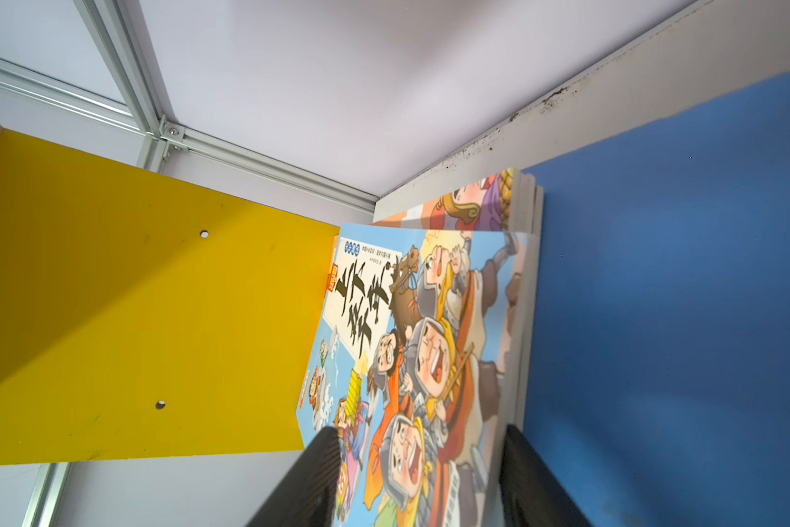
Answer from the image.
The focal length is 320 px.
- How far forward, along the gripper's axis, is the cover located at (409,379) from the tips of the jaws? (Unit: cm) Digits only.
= 4.5
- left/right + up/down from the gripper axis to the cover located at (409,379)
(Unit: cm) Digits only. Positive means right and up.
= [-0.3, -2.1]
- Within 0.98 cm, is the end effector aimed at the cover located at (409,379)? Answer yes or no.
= no
